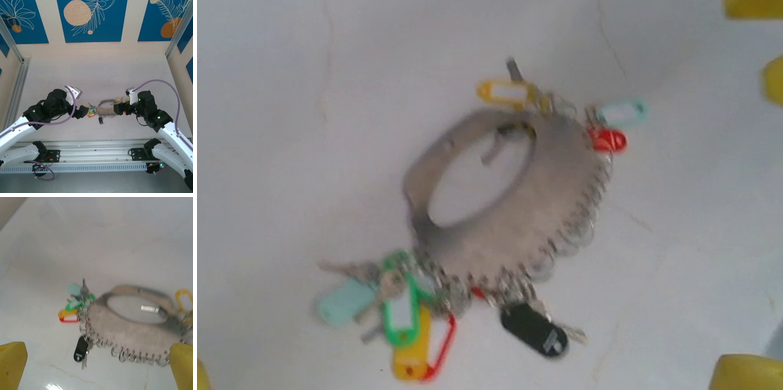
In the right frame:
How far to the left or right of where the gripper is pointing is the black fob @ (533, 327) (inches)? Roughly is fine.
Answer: It comes to 2 in right.
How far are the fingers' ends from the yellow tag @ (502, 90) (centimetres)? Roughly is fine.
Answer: roughly 36 cm
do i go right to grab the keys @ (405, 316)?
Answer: no
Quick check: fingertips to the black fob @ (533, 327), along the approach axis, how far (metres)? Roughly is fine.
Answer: Roughly 0.20 m.
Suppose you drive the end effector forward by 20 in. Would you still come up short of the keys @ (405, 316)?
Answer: no
